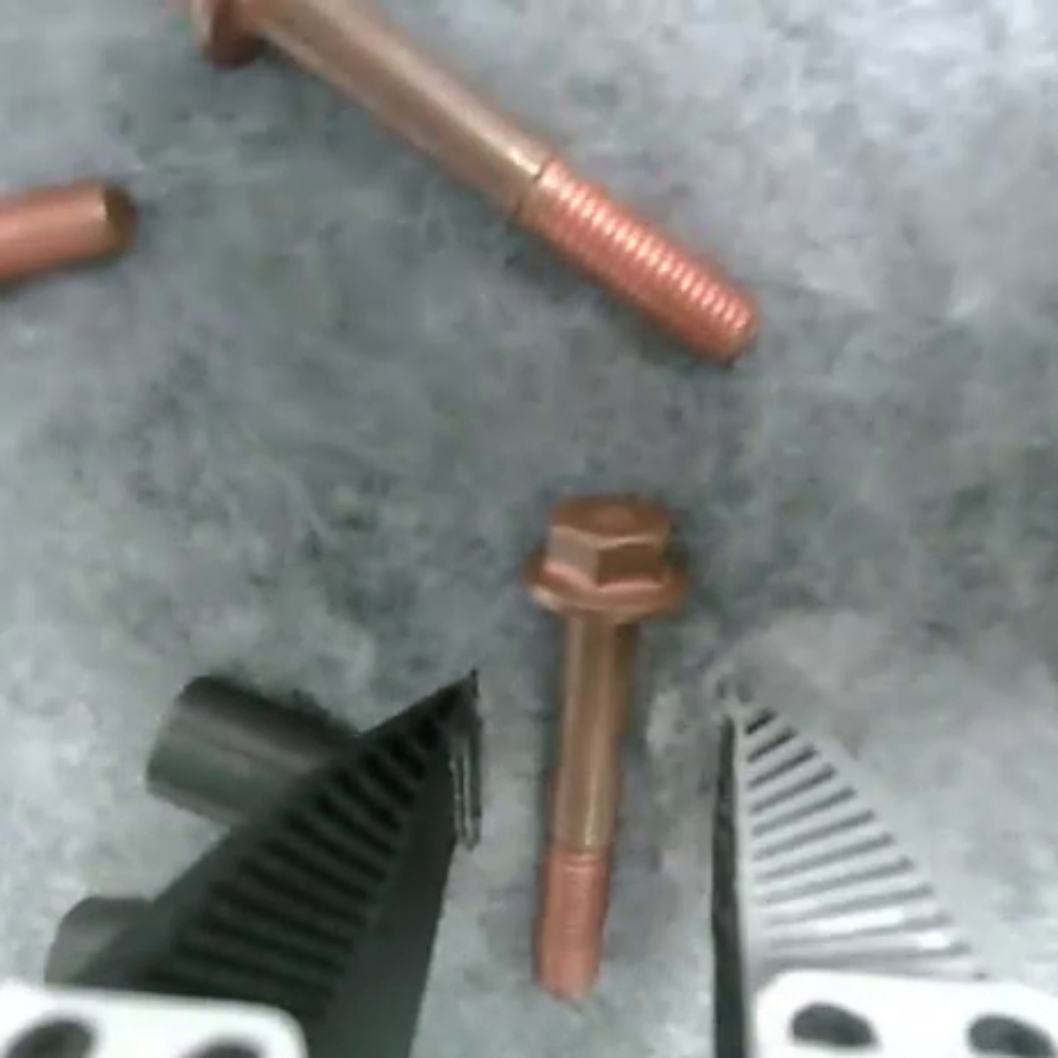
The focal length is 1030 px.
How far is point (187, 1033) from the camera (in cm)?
7.2
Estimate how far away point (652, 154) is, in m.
0.118
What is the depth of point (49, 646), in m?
0.155
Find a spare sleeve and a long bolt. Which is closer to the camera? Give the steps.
Spare sleeve: at (228, 740), depth ≈ 14.2 cm
Long bolt: at (494, 173), depth ≈ 11.6 cm
Compare the depths: 11.6 < 14.2
Closer to the camera: long bolt
